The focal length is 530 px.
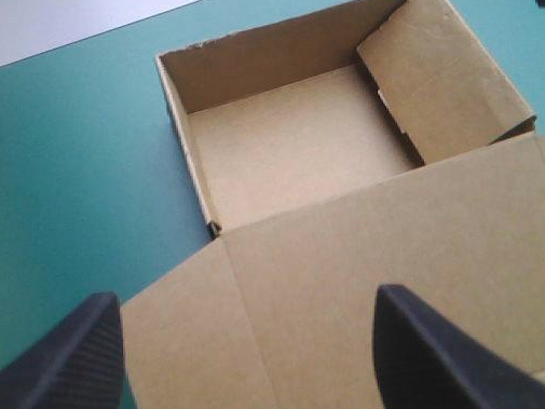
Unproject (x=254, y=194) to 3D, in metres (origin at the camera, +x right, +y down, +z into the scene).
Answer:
(-0.017, -0.009, 0.493)

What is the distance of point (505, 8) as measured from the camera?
0.58 m

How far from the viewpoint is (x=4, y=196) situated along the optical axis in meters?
0.51

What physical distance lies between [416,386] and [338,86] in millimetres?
470

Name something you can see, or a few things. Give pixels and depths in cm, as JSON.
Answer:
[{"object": "box", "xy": [300, 148], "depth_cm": 51.3}]

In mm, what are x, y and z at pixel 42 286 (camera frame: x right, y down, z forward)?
(-208, 74, 477)

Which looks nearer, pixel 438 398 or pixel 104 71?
pixel 438 398

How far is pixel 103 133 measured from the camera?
0.54 m

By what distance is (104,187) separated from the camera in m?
0.52

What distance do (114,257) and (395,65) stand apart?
31.0 cm

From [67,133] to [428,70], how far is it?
1.161ft

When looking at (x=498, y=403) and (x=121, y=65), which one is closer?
(x=498, y=403)

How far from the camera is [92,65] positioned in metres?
0.57

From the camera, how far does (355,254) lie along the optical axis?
354 millimetres

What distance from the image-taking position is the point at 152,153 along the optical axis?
1.738 ft

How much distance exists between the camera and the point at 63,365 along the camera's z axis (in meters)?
0.09

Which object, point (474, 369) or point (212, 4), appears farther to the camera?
point (212, 4)

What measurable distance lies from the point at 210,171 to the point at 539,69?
339mm
